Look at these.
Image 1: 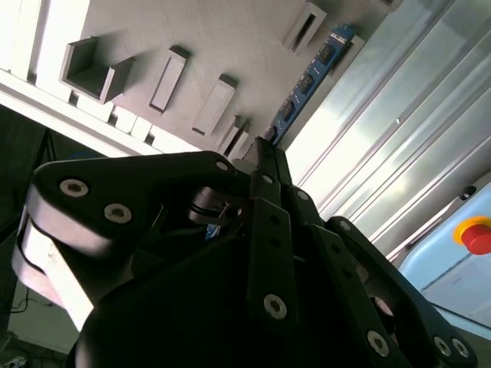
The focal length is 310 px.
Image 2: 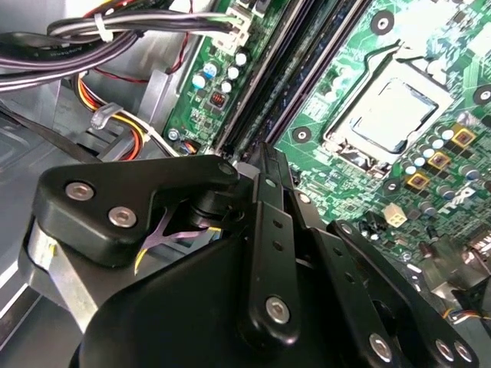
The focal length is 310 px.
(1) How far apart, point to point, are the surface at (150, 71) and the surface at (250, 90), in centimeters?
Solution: about 7.5cm
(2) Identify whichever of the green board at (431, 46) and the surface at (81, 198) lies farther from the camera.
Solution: the green board at (431, 46)
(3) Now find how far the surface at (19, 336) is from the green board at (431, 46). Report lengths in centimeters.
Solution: about 28.0cm
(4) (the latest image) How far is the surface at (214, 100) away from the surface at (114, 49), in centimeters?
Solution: about 6.5cm
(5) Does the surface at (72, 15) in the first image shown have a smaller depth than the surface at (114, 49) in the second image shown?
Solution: no
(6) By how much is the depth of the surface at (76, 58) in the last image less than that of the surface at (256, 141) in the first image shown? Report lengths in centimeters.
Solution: 3.6cm
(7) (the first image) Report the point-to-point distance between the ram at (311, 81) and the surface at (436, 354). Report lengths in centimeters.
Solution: about 13.2cm
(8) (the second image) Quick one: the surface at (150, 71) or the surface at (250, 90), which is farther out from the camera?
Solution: the surface at (150, 71)
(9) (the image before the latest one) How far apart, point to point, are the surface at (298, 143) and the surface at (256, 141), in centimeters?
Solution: about 14.6cm
